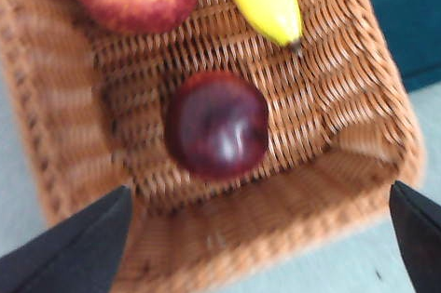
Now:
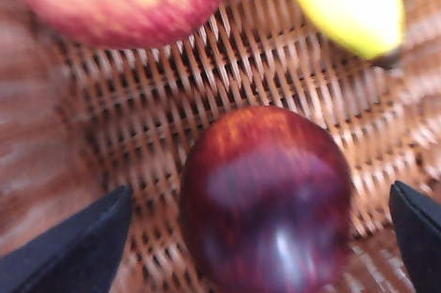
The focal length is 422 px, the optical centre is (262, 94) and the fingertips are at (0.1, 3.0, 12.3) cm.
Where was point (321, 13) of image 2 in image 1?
[252, 13]
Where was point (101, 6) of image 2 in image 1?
out of view
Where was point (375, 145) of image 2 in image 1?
[294, 110]
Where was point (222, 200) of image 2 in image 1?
[190, 112]
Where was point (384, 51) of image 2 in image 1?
[291, 39]
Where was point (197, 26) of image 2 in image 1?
[178, 22]
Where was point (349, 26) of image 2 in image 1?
[268, 22]
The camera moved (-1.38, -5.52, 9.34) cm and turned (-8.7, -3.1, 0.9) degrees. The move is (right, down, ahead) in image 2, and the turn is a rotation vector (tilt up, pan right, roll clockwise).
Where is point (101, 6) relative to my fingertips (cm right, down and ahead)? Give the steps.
Same point in image 1: out of view, so can't triangulate
Depth by eye ≈ 11.7 cm
Right of the camera = (x - centre x) × depth / focal length = (101 - 262) × 11.7 / 422 = -4.5 cm
Down from the camera = (y - centre y) × depth / focal length = (6 - 94) × 11.7 / 422 = -2.4 cm
From the fingertips = (right, down, depth) - fingertips = (-4.5, -2.4, 11.7) - (0.1, 3.0, 12.3) = (-4.6, -5.4, -0.6) cm
Between the fingers? no
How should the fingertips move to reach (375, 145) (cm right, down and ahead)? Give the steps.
Same point in image 1: (294, 110)
Lens distortion: small
Without the rotation = (294, 110) rotated by (8.7, 3.1, -0.9) degrees = (317, 45)
Disparity in y = 45 - 145 = -100 px
Pixels from centre = 45 - 94 = -49 px
Depth = (focal length × move down - pixels from centre × move ahead) / disparity = (422 × (-5.52) - (-49) × 9.34) / (-100) = (-2329.44 - (-457.66)) / (-100) = -1871.78 / (-100) = 18.7 cm
Right of the camera = (x - centre x) × depth / focal length = (375 - 262) × 18.7 / 422 = 5.0 cm
Down from the camera = (y - centre y) × depth / focal length = (145 - 94) × 18.7 / 422 = 2.3 cm
From the fingertips = (right, down, depth) - fingertips = (5.0, 2.3, 18.7) - (0.1, 3.0, 12.3) = (4.9, -0.7, 6.4) cm
Between the fingers? no
